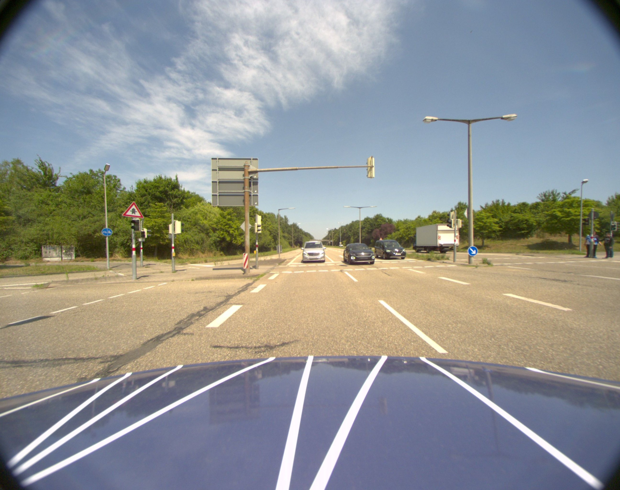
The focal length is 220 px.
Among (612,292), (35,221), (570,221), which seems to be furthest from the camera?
(570,221)

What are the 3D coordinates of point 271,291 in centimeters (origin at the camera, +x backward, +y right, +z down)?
(-785, -143, 158)

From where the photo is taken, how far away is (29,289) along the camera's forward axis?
9.56 metres

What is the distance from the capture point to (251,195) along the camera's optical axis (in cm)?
1226

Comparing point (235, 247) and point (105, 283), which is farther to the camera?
point (235, 247)

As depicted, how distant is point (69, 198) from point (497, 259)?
1763 inches

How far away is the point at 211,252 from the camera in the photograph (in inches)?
1241

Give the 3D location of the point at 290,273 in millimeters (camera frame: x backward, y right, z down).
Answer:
(-12901, -1215, 1515)

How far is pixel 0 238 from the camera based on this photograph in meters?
19.3

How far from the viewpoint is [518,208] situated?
37.9 meters

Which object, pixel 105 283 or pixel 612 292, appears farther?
pixel 105 283

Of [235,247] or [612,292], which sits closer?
[612,292]

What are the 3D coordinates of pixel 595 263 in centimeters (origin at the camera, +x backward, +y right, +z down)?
(-1359, 1772, 97)

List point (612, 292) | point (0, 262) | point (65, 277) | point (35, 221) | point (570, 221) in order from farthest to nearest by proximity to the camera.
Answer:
point (570, 221) → point (35, 221) → point (0, 262) → point (65, 277) → point (612, 292)

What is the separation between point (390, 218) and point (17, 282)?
80298 mm

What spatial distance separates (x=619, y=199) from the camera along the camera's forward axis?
3776cm

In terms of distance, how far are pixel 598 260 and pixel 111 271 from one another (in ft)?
112

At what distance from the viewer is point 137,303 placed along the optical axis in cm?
659

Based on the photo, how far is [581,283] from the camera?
25.4 feet

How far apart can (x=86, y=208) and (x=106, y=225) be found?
6.68 m

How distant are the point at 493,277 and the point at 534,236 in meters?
37.3

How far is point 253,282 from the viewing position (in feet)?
31.7

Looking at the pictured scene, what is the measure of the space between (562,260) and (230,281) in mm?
22036
